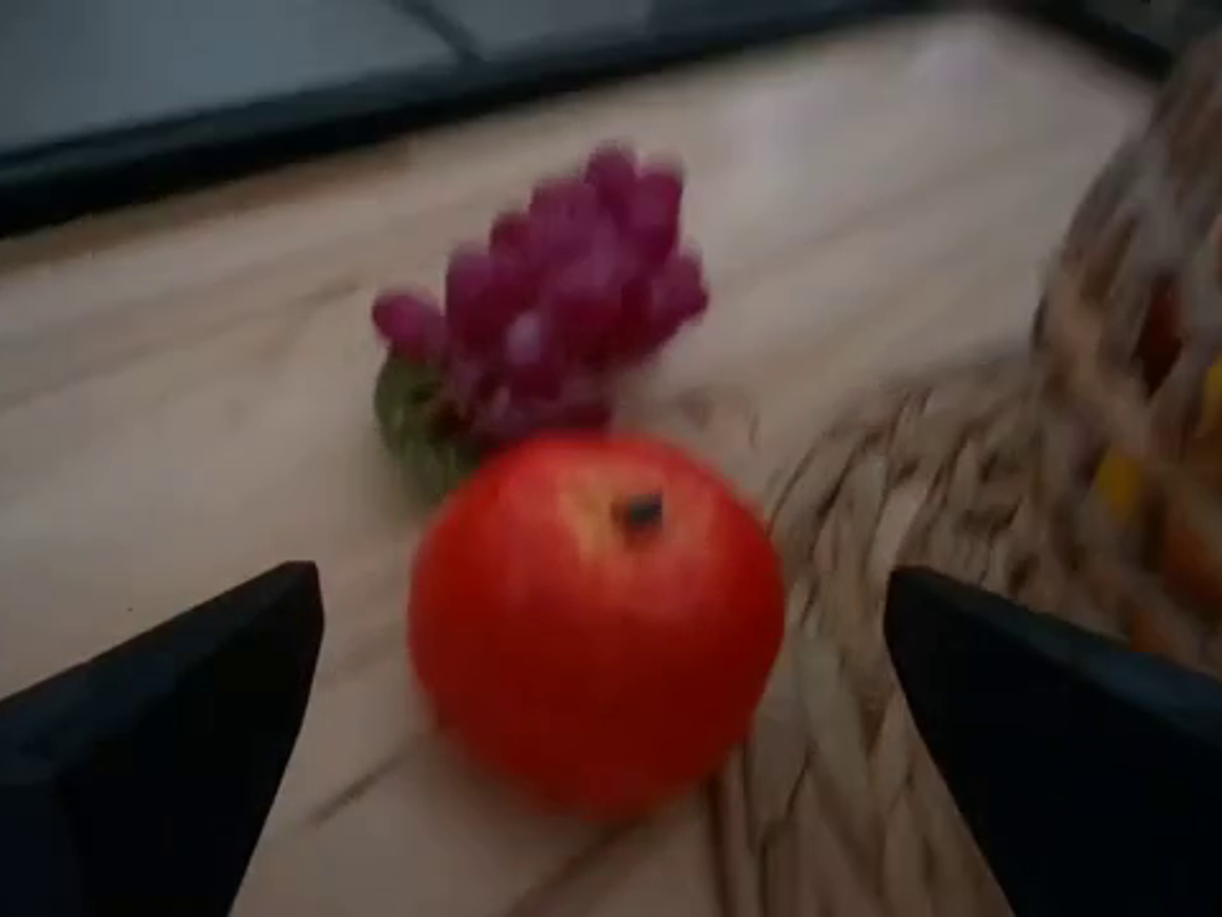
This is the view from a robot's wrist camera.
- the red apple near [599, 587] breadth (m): 0.069
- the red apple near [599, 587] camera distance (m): 0.141
